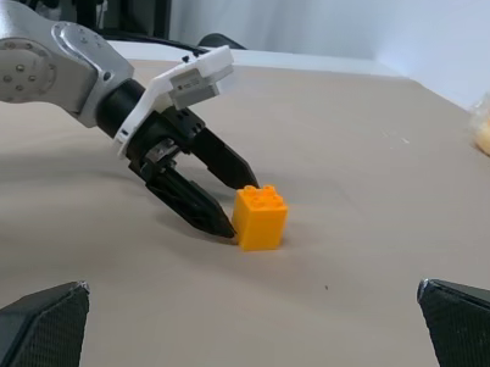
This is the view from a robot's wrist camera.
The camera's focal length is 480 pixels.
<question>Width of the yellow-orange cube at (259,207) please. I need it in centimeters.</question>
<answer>3.9 centimeters</answer>
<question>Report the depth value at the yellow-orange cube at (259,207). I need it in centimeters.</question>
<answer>34.3 centimeters</answer>
